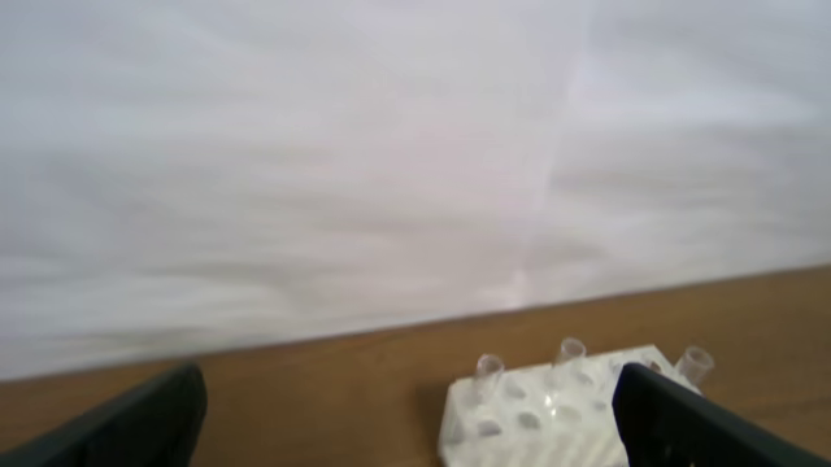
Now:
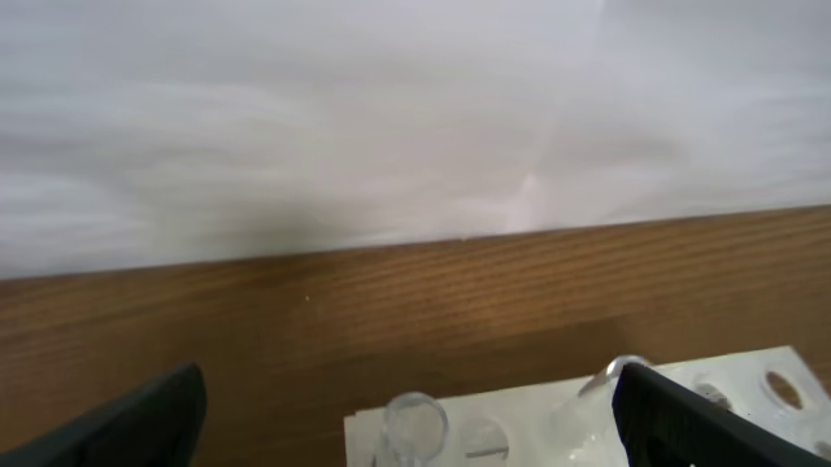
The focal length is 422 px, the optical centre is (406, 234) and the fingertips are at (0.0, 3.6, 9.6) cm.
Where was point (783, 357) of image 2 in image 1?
[651, 350]
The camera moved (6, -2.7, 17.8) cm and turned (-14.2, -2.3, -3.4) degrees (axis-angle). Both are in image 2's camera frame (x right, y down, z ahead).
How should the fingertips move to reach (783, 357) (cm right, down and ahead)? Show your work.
In image 1: (651, 350)
Lens distortion: small
Corrected for the turn = (651, 350) rotated by (14.2, 2.3, 3.4) degrees = (660, 258)
Shift in x = 660 - 783 = -123 px
Pixels from centre = 660 - 406 = 254 px
Depth = (focal length * move right - pixels from centre * move ahead) / shift = (422 * 6 - 254 * 17.8) / (-123) = (2532 - 4521.2) / (-123) = -1989.2 / (-123) = 16.2 cm
Right of the camera: about 14.7 cm
Down from the camera: about 4.8 cm
From the fingertips = (right, down, depth) - fingertips = (14.7, 4.8, 16.2) - (0.0, 3.6, 9.6) = (14.7, 1.2, 6.6) cm
Between the fingers? no
